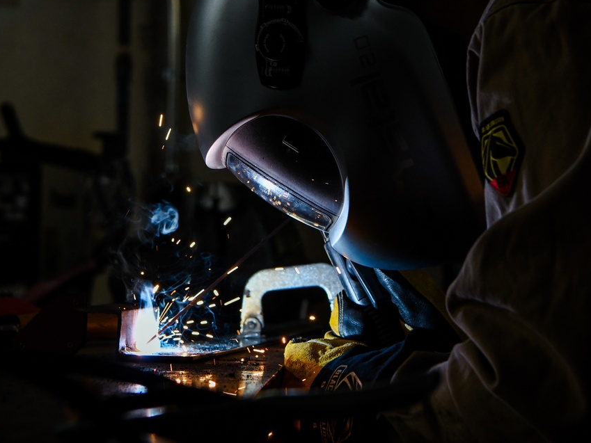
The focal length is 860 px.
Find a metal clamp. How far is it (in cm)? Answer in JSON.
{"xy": [283, 283], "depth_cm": 96.0}
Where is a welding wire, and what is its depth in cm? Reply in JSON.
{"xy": [221, 277], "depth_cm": 90.9}
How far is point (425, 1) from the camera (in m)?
0.740
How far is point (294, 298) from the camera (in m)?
1.291
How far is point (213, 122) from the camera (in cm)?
77.4
